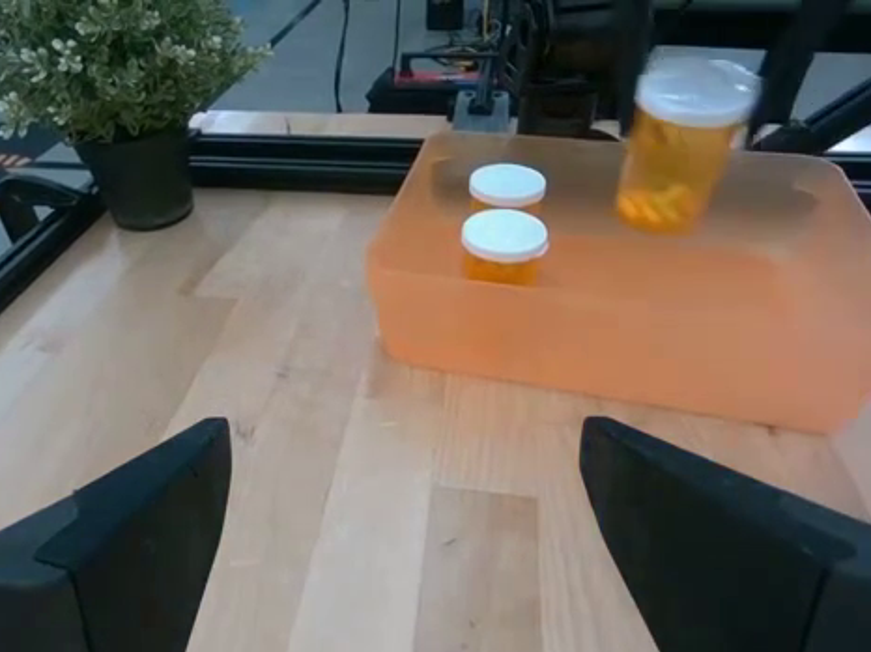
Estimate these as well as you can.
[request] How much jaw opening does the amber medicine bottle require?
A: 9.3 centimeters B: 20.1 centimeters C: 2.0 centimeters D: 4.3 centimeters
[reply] D
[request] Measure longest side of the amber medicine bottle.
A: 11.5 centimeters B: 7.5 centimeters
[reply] B
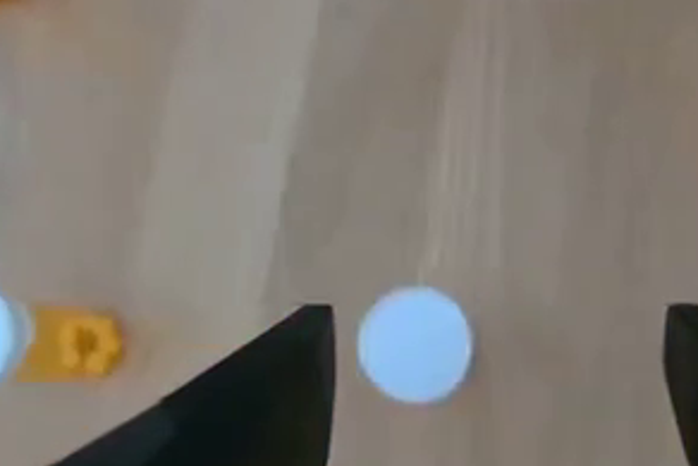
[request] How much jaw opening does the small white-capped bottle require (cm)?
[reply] 2.6 centimeters.
